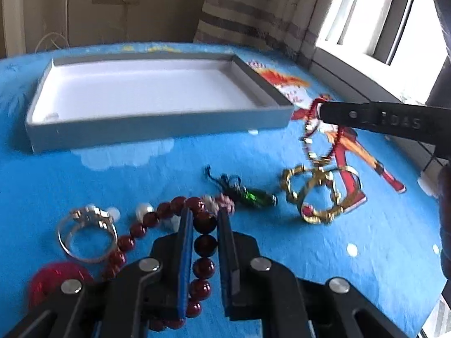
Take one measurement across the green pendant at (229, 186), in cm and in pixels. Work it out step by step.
True size ~ 6.3 cm
Edges: (205, 175), (271, 206)
Size in pixels = sqrt((271 - 205)**2 + (206 - 175)**2) = 73 px
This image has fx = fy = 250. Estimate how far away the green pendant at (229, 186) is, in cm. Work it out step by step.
Depth = focal length * true size / size in pixels = 250 * 6.3 / 73 = 21.6 cm
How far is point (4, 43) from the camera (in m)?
0.62
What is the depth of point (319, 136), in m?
0.32
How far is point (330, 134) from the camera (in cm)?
32.8
